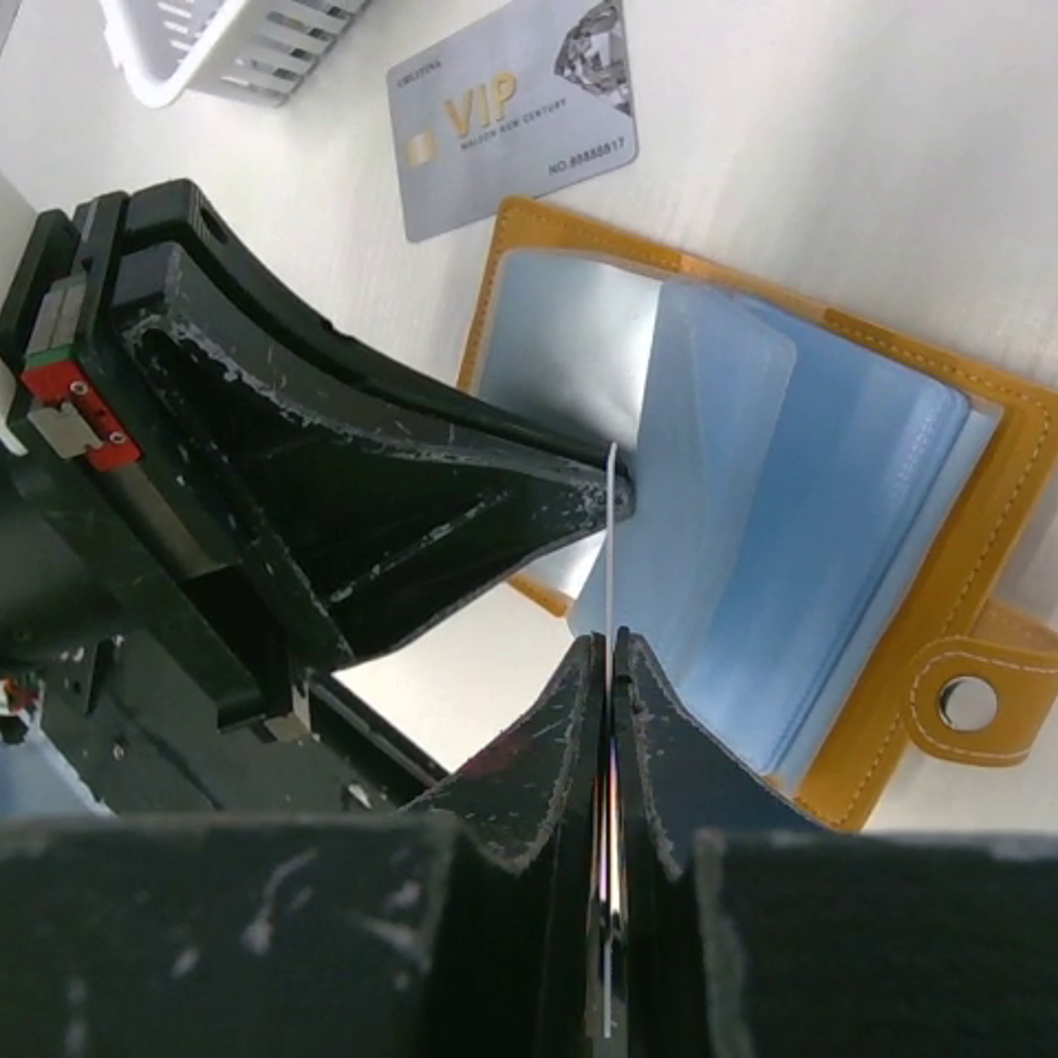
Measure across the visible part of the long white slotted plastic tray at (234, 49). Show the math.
Real size ≈ 6.5 cm
Opposite edges: (113, 54), (325, 54)
Apparent size = 325 − 113 = 212 px
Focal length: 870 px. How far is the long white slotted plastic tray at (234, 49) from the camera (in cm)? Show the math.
Distance from the camera = focal length × real size ÷ apparent size = 870 × 6.5 ÷ 212 = 26.7 cm
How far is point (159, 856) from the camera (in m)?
0.033
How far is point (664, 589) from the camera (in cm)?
21.4
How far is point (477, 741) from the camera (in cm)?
27.2
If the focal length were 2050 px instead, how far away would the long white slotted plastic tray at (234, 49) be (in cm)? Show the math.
Distance from the camera = focal length × real size ÷ apparent size = 2050 × 6.5 ÷ 212 = 62.9 cm
